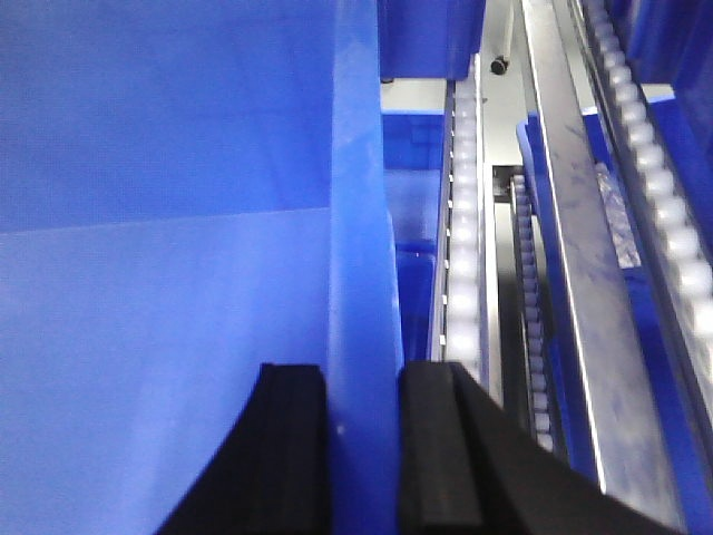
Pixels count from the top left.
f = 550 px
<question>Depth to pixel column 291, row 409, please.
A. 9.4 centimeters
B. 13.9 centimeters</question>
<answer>A. 9.4 centimeters</answer>
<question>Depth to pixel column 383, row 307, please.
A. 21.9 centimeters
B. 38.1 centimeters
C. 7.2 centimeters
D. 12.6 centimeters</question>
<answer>D. 12.6 centimeters</answer>
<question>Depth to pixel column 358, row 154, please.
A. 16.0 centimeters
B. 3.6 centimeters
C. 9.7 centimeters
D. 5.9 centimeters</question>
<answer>A. 16.0 centimeters</answer>
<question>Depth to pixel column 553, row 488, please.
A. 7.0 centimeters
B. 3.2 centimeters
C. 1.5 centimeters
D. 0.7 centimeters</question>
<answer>A. 7.0 centimeters</answer>
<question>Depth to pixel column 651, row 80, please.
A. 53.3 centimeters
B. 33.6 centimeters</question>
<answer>A. 53.3 centimeters</answer>
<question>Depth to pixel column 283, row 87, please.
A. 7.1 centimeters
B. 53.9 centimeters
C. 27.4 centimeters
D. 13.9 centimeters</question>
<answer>C. 27.4 centimeters</answer>
